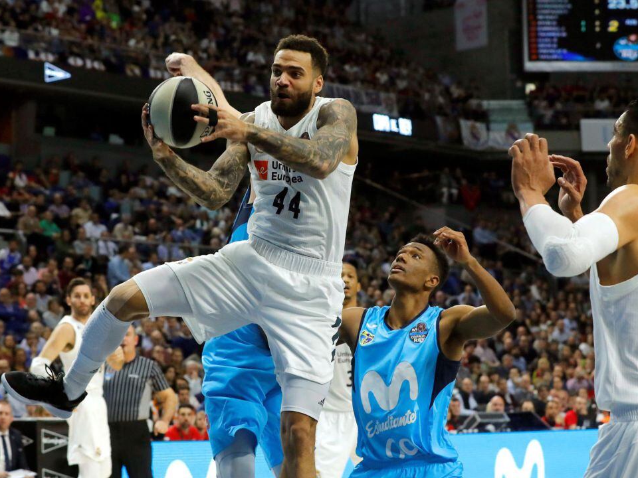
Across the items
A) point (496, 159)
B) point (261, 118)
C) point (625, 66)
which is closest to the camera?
point (261, 118)

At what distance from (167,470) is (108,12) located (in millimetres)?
14748

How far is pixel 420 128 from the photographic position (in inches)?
929

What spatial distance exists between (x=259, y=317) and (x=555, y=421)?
31.0 feet

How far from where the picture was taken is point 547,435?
8763 millimetres

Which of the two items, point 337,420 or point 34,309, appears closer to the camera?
point 337,420

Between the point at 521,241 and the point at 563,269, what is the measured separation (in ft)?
70.2

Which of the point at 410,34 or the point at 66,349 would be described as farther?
the point at 410,34

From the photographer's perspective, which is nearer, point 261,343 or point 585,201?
point 261,343

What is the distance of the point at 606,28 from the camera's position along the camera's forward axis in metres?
20.9

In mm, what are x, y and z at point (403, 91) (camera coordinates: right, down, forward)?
(2290, -4027, 24475)

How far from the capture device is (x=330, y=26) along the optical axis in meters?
25.9

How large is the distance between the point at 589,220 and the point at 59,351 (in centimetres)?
555

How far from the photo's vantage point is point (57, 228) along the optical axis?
15.3 meters

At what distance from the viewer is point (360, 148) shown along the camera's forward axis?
81.8 feet

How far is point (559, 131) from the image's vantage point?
24.5 meters

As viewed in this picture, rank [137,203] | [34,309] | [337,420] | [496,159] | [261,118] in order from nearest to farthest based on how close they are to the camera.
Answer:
[261,118] → [337,420] → [34,309] → [137,203] → [496,159]

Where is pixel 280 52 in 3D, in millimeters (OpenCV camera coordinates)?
(-185, -908, 4370)

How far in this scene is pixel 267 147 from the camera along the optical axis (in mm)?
3751

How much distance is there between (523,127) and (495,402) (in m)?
13.6

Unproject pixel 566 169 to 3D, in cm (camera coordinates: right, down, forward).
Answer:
(107, -30, 387)

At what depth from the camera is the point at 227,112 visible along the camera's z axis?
3802 millimetres

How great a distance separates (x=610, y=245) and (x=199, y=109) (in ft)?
5.69
